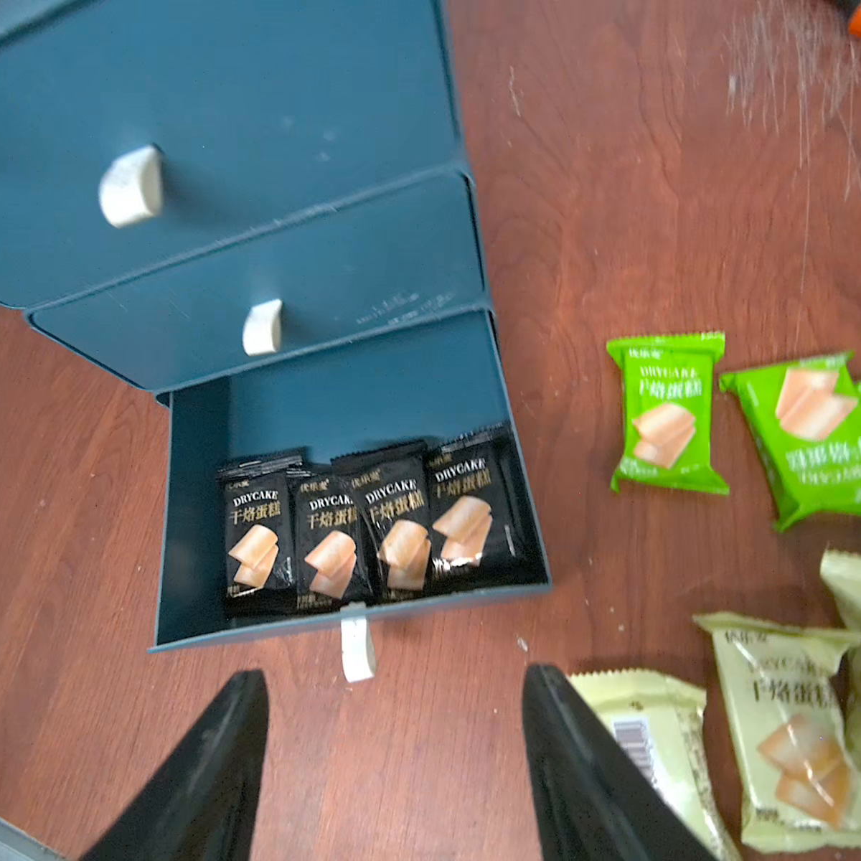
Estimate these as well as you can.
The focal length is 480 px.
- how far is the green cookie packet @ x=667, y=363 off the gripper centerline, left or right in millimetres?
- 132 mm right
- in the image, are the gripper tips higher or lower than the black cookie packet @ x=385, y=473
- Lower
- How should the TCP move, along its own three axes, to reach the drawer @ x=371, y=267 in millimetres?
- 14 mm left, 54 mm up, 137 mm forward
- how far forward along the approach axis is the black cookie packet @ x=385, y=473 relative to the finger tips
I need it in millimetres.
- 155 mm
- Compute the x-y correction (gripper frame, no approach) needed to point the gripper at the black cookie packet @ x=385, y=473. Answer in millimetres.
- 11 mm left, 48 mm down
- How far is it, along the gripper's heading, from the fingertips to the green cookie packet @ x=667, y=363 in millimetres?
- 170 mm
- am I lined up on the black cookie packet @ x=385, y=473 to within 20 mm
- No
